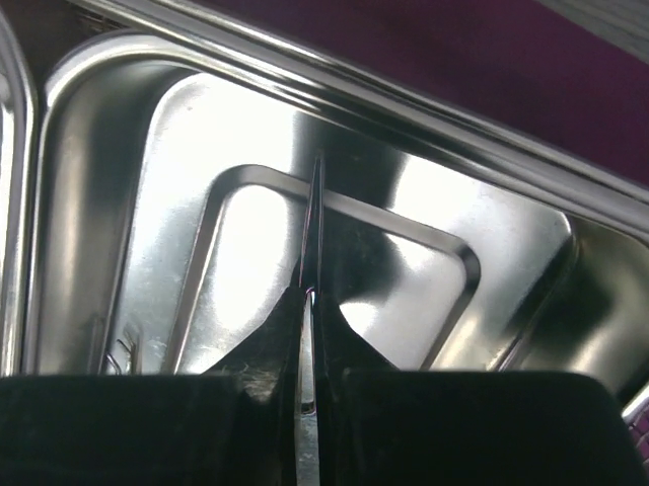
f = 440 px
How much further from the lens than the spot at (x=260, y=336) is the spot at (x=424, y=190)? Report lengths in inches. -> Depth difference is 1.5 inches.
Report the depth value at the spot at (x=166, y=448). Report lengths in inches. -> The depth is 1.2 inches.
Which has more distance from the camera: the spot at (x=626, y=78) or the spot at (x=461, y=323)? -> I'd go with the spot at (x=461, y=323).
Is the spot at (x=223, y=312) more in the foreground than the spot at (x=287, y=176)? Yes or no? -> No
